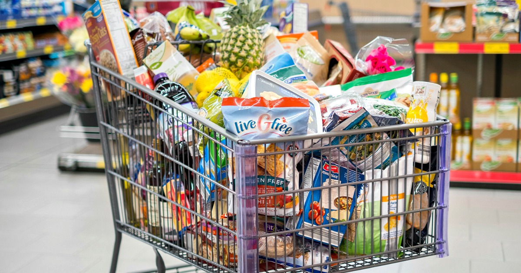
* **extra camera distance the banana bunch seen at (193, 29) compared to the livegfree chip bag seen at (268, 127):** 59 cm.
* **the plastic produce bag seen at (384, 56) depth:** 188 cm.
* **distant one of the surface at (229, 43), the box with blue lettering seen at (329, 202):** The surface at (229, 43).
